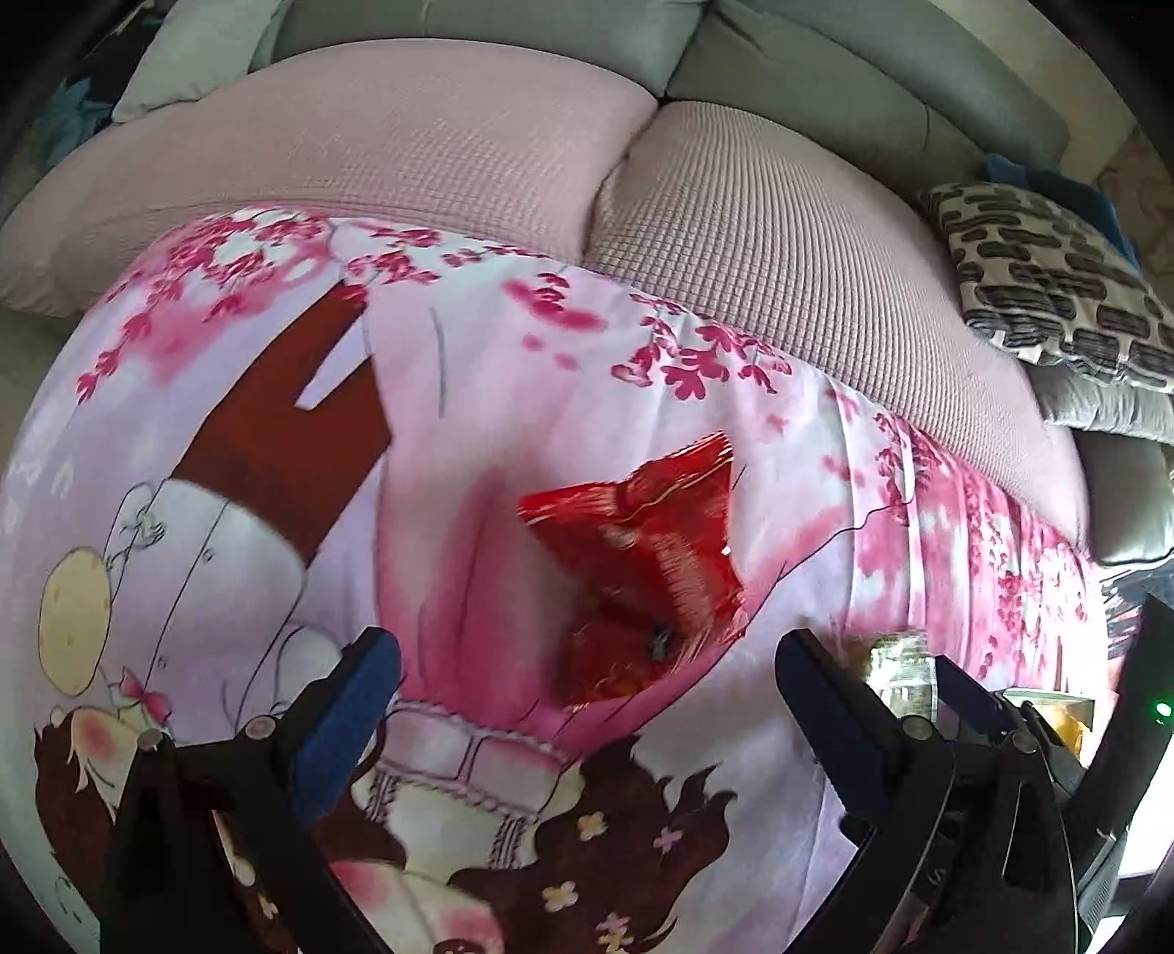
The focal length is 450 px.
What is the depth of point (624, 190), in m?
0.30
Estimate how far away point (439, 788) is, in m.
0.12
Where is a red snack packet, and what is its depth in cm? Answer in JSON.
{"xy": [646, 565], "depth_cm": 11.0}
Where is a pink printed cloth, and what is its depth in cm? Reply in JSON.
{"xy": [456, 410], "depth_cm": 16.0}
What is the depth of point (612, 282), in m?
0.22
